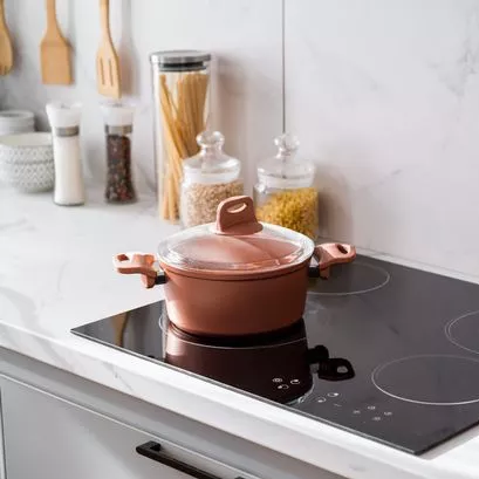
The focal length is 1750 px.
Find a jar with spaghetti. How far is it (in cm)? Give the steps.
Position in the image: (177, 118)
Endpoints: (168, 220), (184, 50)
Apparent size = √((184 - 168)² + (220 - 50)²) = 171 px
Physical size ≈ 27.4 cm
Distance from the camera = focal length · physical size / apparent size = 1750 · 27.4 / 171 = 280.4 cm
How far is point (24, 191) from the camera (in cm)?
304.4
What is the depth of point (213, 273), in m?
2.253
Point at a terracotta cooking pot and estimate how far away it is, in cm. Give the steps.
Position in the image: (235, 272)
Endpoints: (118, 272), (353, 258)
Apparent size = √((353 - 118)² + (272 - 258)²) = 235 px
Physical size ≈ 30.7 cm
Distance from the camera = focal length · physical size / apparent size = 1750 · 30.7 / 235 = 228.6 cm
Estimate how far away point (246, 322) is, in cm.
228.6
